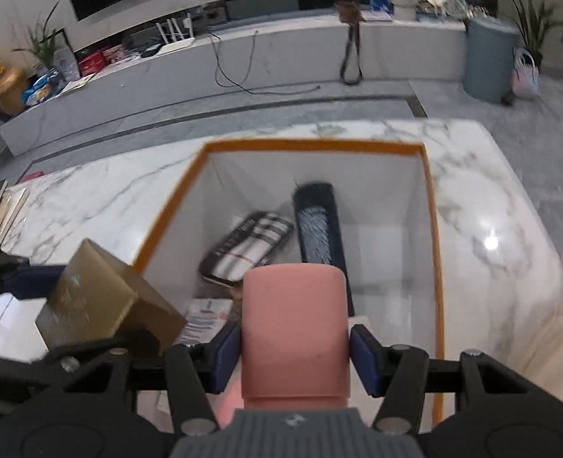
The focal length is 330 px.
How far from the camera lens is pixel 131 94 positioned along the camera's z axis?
1.67 m

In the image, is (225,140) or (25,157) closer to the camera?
(225,140)

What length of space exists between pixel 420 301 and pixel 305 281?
14.6cm

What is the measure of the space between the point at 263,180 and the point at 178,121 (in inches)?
55.28

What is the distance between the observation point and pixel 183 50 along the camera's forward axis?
58.21 inches

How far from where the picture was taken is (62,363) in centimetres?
9.1

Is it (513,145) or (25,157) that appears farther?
(25,157)

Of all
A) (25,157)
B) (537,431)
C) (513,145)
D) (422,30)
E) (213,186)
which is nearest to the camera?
(537,431)

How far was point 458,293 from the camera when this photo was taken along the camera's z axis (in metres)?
0.29

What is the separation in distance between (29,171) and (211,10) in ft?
4.96

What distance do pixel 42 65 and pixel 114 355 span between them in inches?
99.27

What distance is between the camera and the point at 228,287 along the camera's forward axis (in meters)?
0.31

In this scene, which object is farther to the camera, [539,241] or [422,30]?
[422,30]

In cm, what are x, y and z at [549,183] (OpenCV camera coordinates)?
(96.0, -18.6, 91.1)

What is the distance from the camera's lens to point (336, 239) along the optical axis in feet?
0.99

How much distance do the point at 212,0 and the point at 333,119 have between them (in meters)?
1.01

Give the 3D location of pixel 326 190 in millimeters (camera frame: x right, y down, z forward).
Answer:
(44, -38, 325)

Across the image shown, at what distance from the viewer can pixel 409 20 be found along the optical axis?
4.377 ft

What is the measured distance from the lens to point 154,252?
25.8 cm

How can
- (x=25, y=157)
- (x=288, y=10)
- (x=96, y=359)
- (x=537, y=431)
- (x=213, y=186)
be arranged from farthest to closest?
(x=25, y=157) → (x=288, y=10) → (x=213, y=186) → (x=96, y=359) → (x=537, y=431)

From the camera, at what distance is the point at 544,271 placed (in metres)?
0.29

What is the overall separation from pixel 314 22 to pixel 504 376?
1.75 metres

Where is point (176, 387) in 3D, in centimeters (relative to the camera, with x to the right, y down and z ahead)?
(-2.5, 3.7, 6.9)
